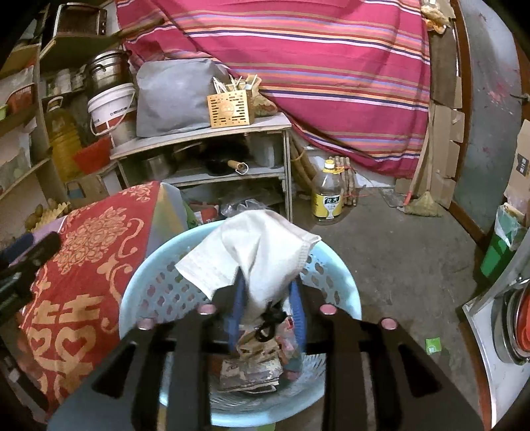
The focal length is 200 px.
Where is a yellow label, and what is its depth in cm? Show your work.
Location: (326, 207)
Endpoints: (312, 206), (342, 206)
Size in pixels = 342 - 312 = 30 px
Physical size ≈ 15.6 cm
Distance from the camera = focal length · physical size / size in pixels = 200 · 15.6 / 30 = 104.0 cm
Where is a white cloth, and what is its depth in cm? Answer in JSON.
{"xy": [256, 241], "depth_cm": 11.2}
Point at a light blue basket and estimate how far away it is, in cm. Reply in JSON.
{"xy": [157, 292], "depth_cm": 22.6}
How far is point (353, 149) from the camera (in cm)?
106.2
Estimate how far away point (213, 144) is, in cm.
94.0
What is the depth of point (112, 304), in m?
0.185
